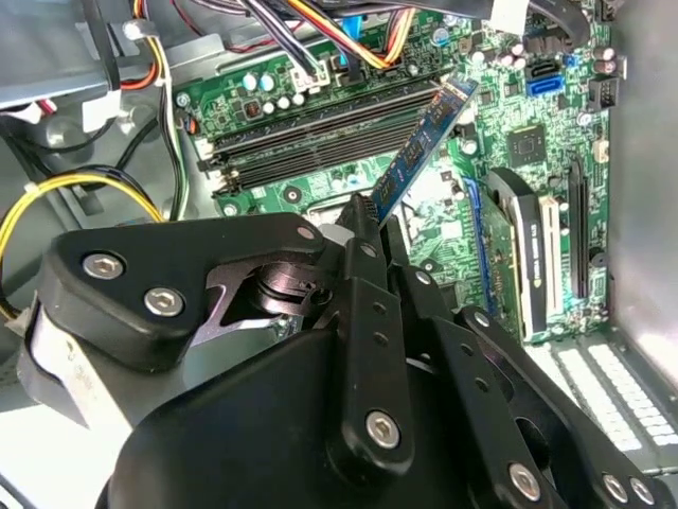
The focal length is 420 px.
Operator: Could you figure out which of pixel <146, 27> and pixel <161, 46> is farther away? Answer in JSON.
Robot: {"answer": "pixel <161, 46>"}
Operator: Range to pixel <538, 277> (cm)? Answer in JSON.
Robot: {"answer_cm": 21.4}
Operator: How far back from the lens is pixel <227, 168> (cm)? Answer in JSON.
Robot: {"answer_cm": 25.8}
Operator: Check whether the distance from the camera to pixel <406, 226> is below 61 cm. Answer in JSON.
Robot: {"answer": true}
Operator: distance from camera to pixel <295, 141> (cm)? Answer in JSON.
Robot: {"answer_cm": 25.0}
